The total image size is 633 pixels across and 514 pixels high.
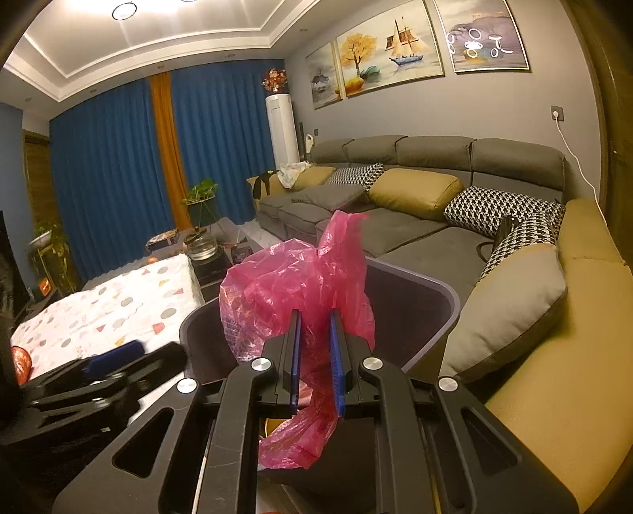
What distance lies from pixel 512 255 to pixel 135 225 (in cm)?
353.4

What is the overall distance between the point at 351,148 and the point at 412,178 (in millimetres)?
964

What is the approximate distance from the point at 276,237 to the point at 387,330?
2325mm

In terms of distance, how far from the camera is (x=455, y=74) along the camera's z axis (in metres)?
1.15

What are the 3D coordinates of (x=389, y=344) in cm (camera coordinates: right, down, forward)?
(9.3, 10.6, 28.2)

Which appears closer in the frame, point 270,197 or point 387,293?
point 387,293

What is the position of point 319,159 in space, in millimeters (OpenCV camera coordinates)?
(47, -1161, 2687)

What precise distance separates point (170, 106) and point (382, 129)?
8.740ft

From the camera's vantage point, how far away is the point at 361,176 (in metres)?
1.80

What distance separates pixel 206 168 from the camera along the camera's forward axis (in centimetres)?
286.6

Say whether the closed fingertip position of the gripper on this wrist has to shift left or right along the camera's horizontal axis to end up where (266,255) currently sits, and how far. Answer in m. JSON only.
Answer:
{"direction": "left", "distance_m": 0.030}

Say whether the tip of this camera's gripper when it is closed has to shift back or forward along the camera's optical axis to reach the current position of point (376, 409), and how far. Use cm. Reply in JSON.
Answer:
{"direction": "back", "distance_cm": 6.4}

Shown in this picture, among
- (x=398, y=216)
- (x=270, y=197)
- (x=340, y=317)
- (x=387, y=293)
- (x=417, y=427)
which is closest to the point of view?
(x=417, y=427)

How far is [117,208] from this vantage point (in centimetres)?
235.1

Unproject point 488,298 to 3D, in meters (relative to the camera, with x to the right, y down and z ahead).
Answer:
(0.310, 0.071, 0.355)

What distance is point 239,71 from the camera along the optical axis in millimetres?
2596

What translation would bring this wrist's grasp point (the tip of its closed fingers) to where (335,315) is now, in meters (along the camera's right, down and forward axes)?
(0.008, -0.010, -0.019)

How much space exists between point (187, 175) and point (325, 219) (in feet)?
7.35

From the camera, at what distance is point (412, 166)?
164.9 cm

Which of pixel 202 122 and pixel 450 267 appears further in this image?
pixel 202 122

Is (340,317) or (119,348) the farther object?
(119,348)

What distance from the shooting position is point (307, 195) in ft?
6.42

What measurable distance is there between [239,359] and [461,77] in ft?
6.48

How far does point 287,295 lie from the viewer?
4.96 inches

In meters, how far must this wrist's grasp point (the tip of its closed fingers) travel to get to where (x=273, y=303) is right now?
0.03

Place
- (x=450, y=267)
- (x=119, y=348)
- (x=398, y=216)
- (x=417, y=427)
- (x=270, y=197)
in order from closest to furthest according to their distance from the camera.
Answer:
(x=417, y=427)
(x=119, y=348)
(x=450, y=267)
(x=398, y=216)
(x=270, y=197)

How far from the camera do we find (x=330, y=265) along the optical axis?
0.12 metres
